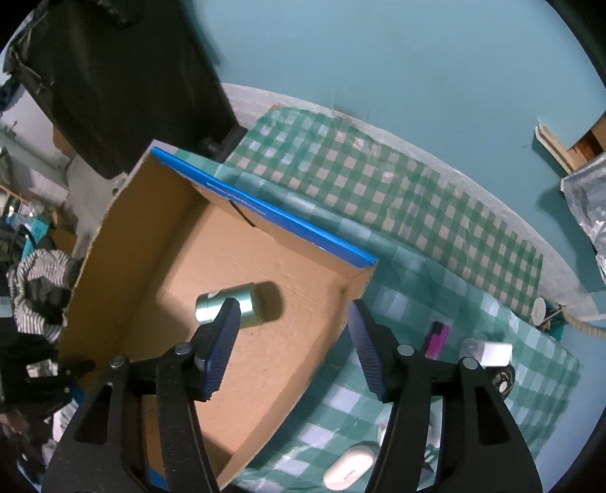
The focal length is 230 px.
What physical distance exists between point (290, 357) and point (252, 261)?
11.2 centimetres

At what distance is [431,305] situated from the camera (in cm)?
22.1

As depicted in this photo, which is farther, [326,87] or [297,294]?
[326,87]

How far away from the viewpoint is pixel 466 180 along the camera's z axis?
53.5cm

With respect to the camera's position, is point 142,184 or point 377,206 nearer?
point 142,184

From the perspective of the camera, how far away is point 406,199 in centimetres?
57.9

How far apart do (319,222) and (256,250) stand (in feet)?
0.253

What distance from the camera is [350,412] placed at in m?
0.203

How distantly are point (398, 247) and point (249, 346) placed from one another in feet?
0.645

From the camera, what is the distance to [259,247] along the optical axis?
259mm

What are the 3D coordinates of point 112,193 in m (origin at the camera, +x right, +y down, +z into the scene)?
(-1.193, -0.337, 1.174)

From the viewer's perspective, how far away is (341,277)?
0.789ft

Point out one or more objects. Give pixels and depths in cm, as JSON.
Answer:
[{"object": "metal tin", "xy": [247, 303], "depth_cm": 20.6}, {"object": "green checked cloth", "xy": [398, 212], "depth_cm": 57.7}]

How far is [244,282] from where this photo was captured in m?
0.251

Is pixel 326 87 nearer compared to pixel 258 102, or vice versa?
pixel 326 87

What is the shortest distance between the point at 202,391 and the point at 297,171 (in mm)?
664

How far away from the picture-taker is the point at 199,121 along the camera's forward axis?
0.775 m

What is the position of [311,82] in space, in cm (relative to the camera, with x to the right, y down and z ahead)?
(5.4, -47.9, 56.9)
